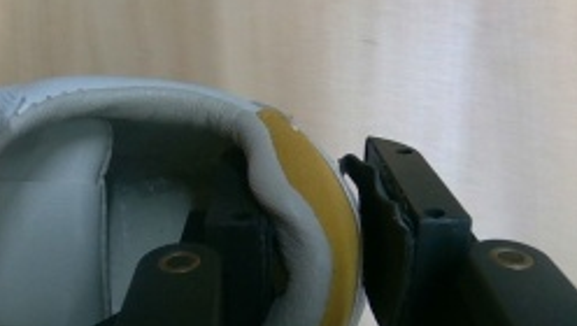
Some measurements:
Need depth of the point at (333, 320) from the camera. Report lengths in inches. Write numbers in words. Three inches
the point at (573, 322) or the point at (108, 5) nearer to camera The point at (573, 322)
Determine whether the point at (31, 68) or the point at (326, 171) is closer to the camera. The point at (326, 171)
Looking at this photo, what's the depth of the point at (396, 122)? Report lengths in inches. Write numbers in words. Seven inches
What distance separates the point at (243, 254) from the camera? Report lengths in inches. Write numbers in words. Three inches
